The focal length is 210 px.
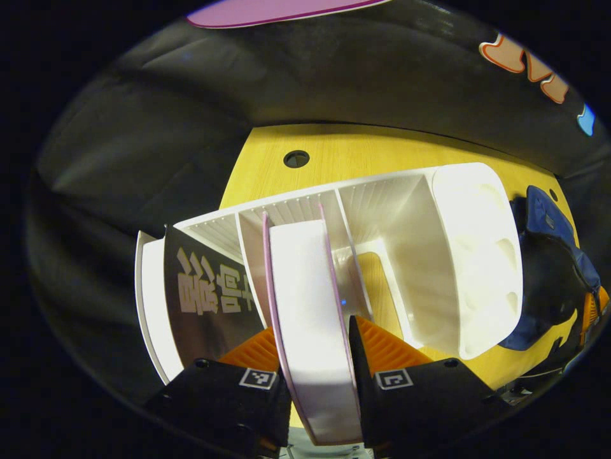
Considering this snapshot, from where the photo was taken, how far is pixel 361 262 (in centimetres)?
29.3

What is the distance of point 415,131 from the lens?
379 mm

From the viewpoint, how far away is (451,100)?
214 mm

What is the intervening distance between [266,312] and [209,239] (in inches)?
3.81

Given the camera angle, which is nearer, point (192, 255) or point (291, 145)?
point (192, 255)

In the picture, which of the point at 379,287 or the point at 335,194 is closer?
the point at 335,194

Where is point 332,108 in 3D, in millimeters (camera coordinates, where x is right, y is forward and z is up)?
(45, 318, 258)

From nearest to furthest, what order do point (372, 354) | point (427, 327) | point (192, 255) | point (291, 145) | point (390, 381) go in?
point (390, 381) → point (372, 354) → point (192, 255) → point (427, 327) → point (291, 145)

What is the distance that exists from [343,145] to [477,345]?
17.07 inches

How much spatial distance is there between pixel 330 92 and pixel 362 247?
298mm

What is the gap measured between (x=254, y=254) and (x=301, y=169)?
0.264 metres

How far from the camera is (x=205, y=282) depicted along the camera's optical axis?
0.418 ft

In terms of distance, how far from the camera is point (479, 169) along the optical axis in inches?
5.56

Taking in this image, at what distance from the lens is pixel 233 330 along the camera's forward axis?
139mm

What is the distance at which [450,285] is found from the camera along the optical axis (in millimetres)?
143

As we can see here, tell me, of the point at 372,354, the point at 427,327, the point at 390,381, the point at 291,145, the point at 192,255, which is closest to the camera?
the point at 390,381

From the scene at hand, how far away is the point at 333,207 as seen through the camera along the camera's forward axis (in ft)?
0.560

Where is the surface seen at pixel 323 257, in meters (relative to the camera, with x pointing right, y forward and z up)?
(0.009, 0.101, -0.016)

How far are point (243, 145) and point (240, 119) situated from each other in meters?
0.079

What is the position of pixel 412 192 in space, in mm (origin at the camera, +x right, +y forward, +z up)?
(105, 178, 42)

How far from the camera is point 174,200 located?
40.1 centimetres

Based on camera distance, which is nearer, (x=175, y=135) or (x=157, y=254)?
(x=157, y=254)

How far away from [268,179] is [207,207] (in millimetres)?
225
